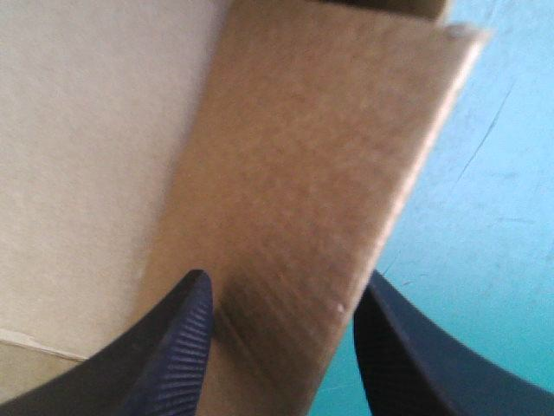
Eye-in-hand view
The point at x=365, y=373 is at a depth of 0.109 meters.
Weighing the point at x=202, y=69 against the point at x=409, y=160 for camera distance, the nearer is the point at x=409, y=160.
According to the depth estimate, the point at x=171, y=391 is 0.082 meters from the camera.
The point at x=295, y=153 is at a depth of 0.115 meters.
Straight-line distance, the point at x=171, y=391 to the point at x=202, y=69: 0.128 meters.
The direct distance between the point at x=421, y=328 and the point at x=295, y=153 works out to 0.053 meters.
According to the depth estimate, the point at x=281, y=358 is 0.106 meters from the camera.
